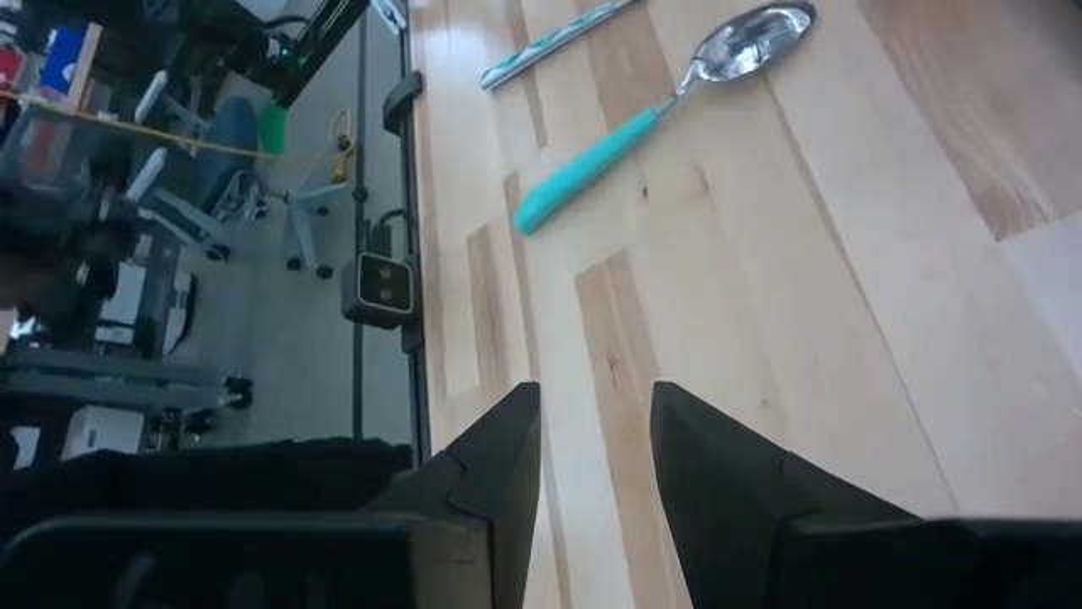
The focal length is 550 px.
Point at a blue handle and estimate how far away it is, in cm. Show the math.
Pixel: (587, 166)
Edge pixels: (515, 224), (654, 110)
Size in pixels = sqrt((654 - 515)**2 + (224 - 110)**2) = 180 px
True size ~ 10.5 cm
Distance = focal length * true size / size in pixels = 550 * 10.5 / 180 = 32.1 cm
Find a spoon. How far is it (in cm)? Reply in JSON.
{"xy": [761, 34], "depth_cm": 25.9}
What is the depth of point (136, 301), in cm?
332.7
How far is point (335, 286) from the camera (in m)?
2.369
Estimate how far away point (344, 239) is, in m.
2.437
